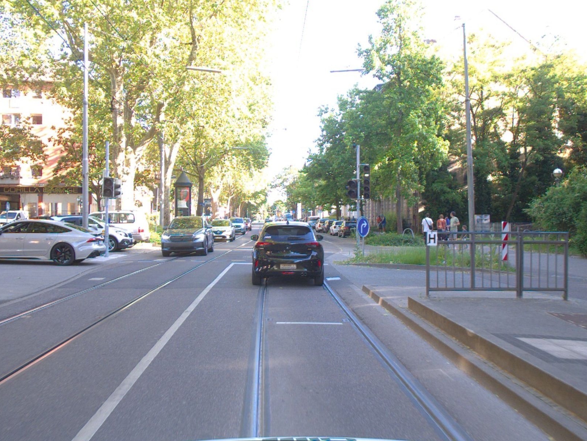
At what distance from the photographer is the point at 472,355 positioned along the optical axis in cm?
614

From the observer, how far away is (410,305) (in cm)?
939

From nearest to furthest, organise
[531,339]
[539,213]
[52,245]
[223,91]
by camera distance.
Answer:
1. [531,339]
2. [52,245]
3. [539,213]
4. [223,91]

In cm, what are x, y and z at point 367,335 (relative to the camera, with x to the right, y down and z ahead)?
(99, 147, 801)

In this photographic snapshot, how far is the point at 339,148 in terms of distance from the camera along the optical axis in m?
47.4

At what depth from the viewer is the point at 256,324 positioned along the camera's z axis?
8.65 m

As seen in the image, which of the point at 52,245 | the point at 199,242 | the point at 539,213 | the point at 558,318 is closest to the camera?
the point at 558,318

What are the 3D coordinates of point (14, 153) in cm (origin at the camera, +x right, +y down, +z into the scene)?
(-2556, -587, 5370)

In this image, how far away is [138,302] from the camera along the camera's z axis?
10.8 meters

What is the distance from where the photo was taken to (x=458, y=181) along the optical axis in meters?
52.9

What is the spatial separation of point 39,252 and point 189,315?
1189 cm

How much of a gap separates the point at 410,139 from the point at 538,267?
16736 millimetres

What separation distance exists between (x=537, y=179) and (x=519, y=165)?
109 inches

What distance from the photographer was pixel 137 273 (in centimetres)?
1683

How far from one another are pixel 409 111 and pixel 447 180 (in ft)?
35.6

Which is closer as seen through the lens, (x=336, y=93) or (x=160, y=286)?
(x=160, y=286)

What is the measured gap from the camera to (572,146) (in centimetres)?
4921

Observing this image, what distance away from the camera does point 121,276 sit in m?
15.9

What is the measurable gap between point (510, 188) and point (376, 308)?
138 feet

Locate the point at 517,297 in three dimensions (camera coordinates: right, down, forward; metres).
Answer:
(3.69, 1.20, 9.87)

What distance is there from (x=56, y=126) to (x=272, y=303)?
63.0m

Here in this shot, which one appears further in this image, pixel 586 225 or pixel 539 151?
pixel 539 151

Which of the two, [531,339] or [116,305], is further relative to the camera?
[116,305]
